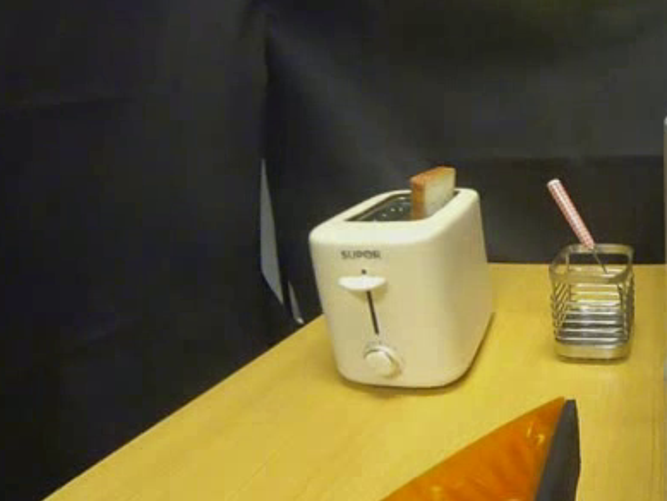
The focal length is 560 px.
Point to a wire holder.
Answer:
(592, 299)

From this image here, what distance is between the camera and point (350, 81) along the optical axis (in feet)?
2.988

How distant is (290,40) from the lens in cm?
95.0

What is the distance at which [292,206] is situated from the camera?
1.047m

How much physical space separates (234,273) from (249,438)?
1.865 feet

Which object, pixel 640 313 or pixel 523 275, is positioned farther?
pixel 523 275

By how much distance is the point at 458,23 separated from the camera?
77.1 cm

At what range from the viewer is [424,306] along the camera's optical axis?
470 millimetres

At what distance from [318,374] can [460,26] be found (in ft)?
1.936

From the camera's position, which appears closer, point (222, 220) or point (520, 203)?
point (520, 203)

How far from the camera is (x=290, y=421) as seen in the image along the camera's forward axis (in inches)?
18.89

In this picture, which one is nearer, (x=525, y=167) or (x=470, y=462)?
(x=470, y=462)

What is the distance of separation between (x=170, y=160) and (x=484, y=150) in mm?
506

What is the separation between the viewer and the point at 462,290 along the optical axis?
515mm

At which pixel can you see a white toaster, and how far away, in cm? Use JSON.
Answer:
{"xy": [402, 285], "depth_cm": 46.7}

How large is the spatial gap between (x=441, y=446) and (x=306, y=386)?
0.174 metres

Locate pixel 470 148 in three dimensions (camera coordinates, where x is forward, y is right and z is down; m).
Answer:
(0.819, 0.205, -0.176)

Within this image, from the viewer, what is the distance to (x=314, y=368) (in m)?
0.579

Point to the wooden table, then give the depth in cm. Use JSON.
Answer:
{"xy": [276, 436], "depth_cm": 45.6}

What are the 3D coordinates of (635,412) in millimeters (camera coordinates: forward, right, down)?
(377, 217, 152)
